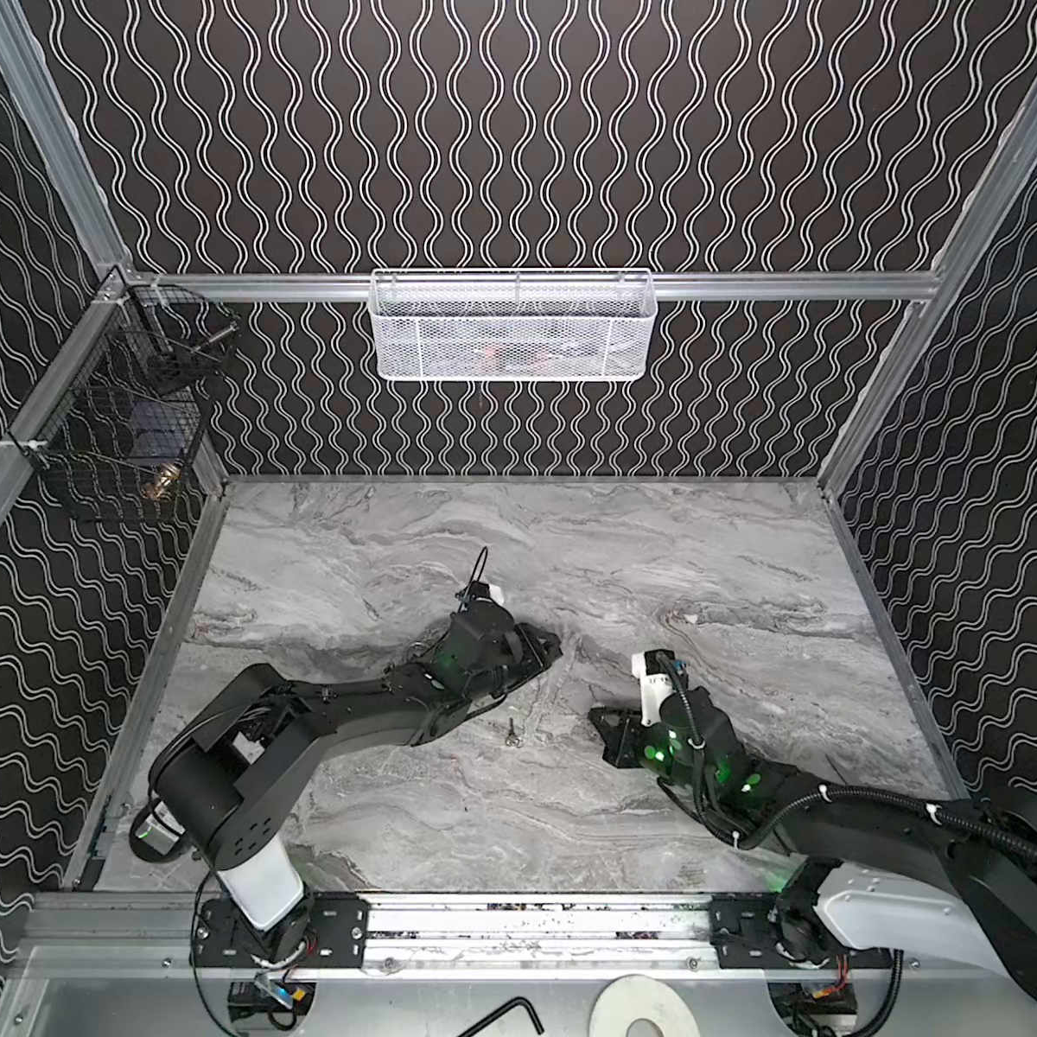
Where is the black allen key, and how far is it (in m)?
(522, 1001), 0.714 m
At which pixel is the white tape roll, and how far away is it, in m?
(631, 997), 0.714 m
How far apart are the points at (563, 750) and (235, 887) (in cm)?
47.4
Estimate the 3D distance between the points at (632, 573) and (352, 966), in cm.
69.5
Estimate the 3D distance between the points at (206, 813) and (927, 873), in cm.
54.3
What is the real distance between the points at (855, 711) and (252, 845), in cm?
84.6
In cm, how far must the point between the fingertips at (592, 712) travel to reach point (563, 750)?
8.1
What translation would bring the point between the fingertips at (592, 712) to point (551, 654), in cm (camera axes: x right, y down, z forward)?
-5.6, -8.1, -2.0
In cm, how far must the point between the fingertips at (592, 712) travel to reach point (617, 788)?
10.9
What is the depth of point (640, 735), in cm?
76.9
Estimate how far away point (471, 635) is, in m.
0.692
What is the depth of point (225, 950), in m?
0.742
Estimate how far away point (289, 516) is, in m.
1.177
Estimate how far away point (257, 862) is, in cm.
55.5
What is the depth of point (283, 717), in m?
0.518
